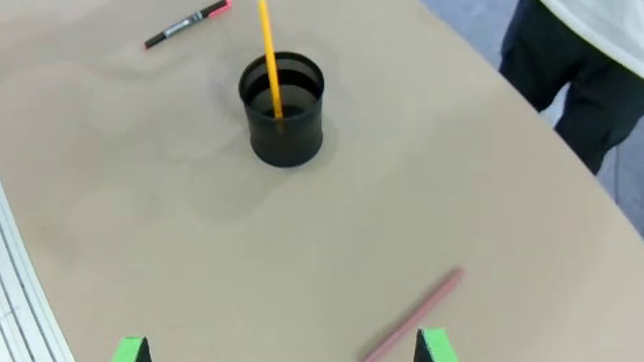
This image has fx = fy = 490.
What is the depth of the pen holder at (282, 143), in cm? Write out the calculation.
Actual span ≈ 12.1 cm
Edges: (281, 52), (281, 166)
Apparent span = 166 - 52 = 114 px
Distance from the camera = focal length · actual span / apparent span = 490 · 12.1 / 114 = 52.0 cm
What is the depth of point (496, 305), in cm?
46.1
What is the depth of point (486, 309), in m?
0.460
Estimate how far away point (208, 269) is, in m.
0.498
